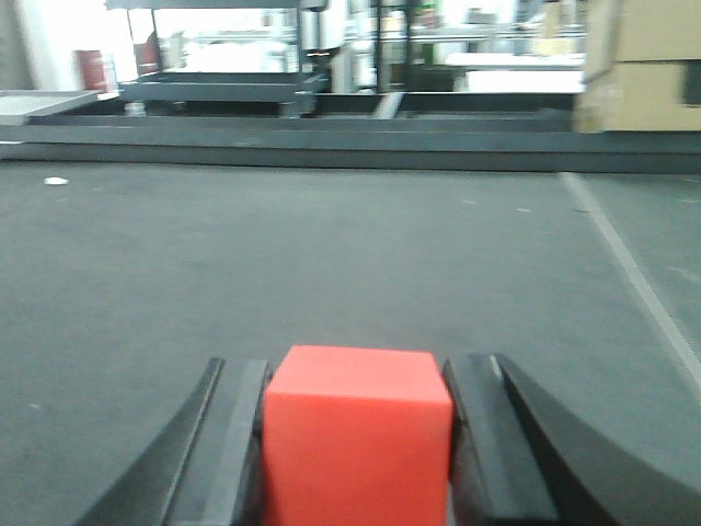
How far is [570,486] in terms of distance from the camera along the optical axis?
0.233ft

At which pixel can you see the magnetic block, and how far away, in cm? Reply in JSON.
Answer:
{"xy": [357, 438], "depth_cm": 9.4}

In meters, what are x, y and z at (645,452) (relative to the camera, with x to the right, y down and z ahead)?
(0.238, 0.167, 0.439)

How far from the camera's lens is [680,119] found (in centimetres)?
96.2

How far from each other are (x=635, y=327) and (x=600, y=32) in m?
0.673

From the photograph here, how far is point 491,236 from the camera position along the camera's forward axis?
31.83 inches

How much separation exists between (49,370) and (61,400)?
0.055 meters

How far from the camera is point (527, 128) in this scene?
4.217 ft

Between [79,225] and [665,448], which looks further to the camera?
[79,225]

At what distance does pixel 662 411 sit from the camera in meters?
0.480

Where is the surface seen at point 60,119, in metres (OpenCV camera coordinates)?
(-0.732, -0.317, 1.383)

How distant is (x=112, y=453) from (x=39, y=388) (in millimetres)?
132

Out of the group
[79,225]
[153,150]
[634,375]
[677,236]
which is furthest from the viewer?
[153,150]

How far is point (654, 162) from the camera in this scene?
100.9cm

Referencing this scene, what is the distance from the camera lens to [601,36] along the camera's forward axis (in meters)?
1.019

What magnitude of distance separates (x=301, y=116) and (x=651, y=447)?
1.583 meters

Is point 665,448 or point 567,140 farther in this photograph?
point 567,140

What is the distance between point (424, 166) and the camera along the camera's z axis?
1090mm
